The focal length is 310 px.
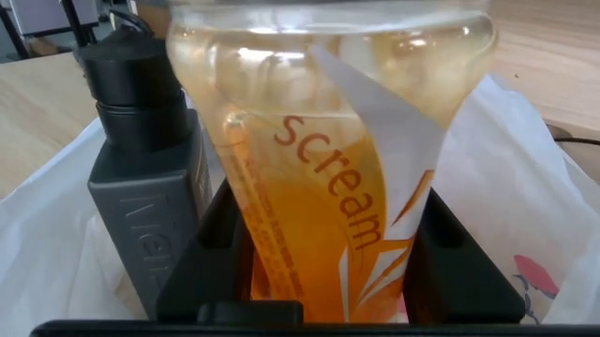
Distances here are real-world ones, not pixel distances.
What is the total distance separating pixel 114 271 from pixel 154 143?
0.100m

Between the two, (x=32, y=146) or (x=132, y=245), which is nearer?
(x=132, y=245)

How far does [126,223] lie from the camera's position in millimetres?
105

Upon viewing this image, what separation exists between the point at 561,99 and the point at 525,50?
7.2 centimetres

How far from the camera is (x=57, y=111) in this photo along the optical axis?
1.187ft

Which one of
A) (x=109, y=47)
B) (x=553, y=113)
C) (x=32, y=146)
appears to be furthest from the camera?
(x=553, y=113)

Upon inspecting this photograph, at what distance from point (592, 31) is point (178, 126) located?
42.3 centimetres

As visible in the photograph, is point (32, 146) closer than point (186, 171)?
No

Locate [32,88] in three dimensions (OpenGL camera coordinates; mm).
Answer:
(-358, 113, -415)

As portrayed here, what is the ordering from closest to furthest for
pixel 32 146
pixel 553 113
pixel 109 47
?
pixel 109 47 < pixel 32 146 < pixel 553 113

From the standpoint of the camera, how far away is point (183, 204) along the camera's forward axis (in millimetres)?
105

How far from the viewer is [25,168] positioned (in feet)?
0.893

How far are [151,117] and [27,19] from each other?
36.89 inches

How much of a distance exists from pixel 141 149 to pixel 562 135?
420mm

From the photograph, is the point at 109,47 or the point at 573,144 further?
the point at 573,144

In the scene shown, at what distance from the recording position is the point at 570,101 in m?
0.351

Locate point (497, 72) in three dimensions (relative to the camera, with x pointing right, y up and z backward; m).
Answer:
(0.247, 0.122, -0.375)

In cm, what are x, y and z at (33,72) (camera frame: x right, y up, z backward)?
(-39.6, 15.0, -46.1)

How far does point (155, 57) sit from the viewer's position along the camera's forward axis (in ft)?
0.306

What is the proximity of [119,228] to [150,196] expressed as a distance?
1.8 cm

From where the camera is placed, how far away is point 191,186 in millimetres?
104

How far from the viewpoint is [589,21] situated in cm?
31.2

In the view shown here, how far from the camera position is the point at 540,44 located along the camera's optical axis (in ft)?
1.118
